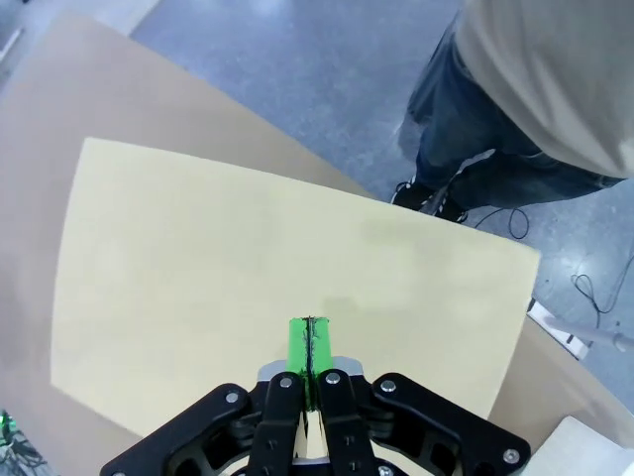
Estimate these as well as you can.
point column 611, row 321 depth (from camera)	109.3 centimeters
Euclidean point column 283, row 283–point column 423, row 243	8.4 centimeters
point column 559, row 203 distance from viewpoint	113.6 centimeters
